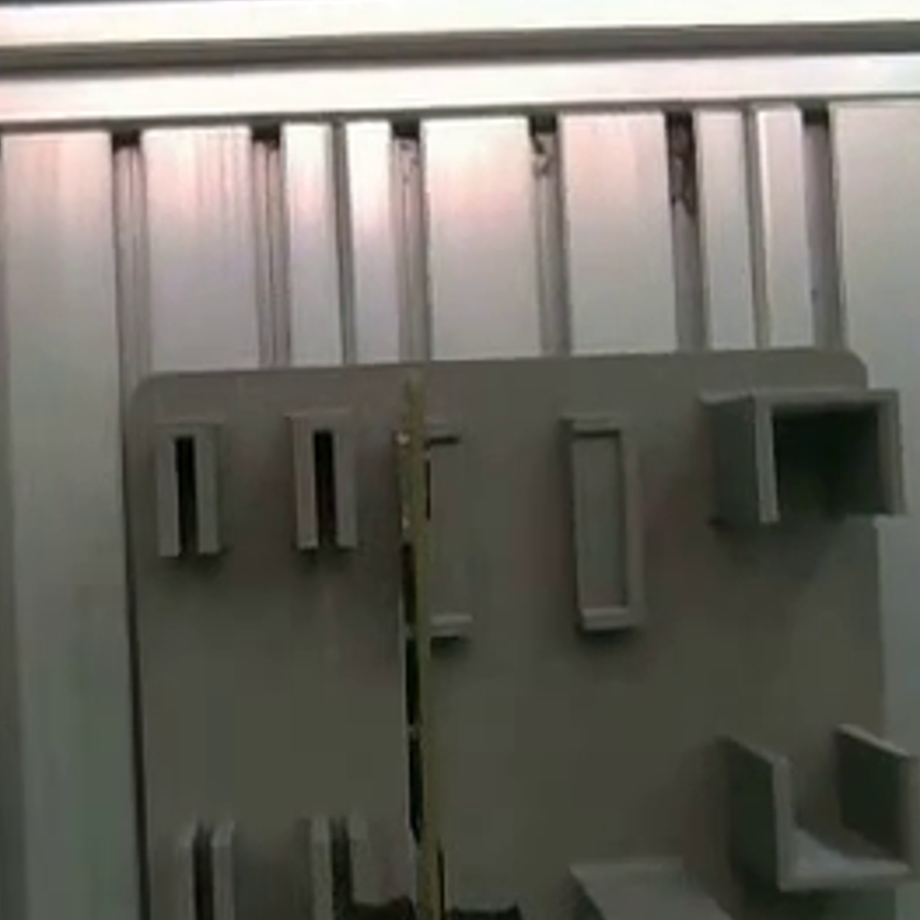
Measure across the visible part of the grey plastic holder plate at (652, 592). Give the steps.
Real span ≈ 20.6 cm
Edges: (142, 726), (879, 693)
Span in the image = √((879 - 142)² + (726 - 693)²) = 738 px
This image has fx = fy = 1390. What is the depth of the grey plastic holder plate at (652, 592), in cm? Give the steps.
Depth = focal length × real span / span in the image = 1390 × 20.6 / 738 = 38.8 cm
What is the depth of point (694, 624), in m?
0.387
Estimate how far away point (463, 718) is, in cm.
38.4
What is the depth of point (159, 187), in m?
0.394
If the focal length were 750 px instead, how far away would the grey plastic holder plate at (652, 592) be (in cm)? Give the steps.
Depth = focal length × real span / span in the image = 750 × 20.6 / 738 = 20.9 cm
